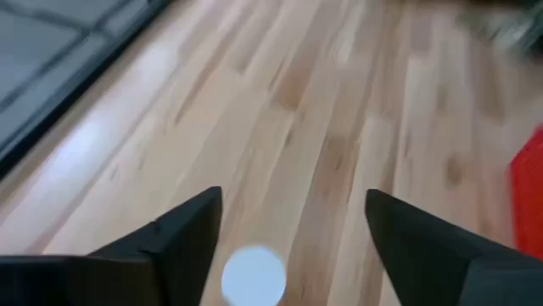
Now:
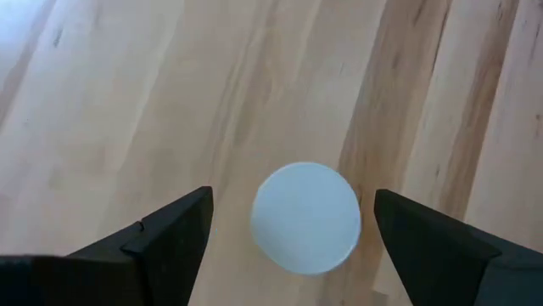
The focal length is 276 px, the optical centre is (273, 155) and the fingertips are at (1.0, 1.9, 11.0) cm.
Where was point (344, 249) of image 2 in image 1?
[275, 300]
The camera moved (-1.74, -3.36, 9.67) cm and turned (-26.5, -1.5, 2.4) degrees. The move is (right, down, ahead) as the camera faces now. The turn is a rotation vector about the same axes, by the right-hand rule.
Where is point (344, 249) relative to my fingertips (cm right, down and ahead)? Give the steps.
Same point in image 1: (275, 300)
Lens distortion: small
Corrected for the turn = (275, 300) rotated by (26.5, 1.5, -2.4) degrees = (285, 161)
Disparity in y = 161 - 249 = -88 px
Pixels from centre = 161 - 155 = 6 px
Depth = (focal length * move down - pixels from centre * move ahead) / disparity = (276 * (-3.36) - 6 * 9.67) / (-88) = (-927.36 - 58.02) / (-88) = -985.38 / (-88) = 11.2 cm
Right of the camera = (x - centre x) * depth / focal length = (344 - 273) * 11.2 / 276 = 2.9 cm
Down from the camera = (y - centre y) * depth / focal length = (249 - 155) * 11.2 / 276 = 3.8 cm
Offset = (right, down, depth) - fingertips = (2.9, 3.8, 11.2) - (1.0, 1.9, 11.0) = (1.9, 1.9, 0.2) cm
Between the fingers? no
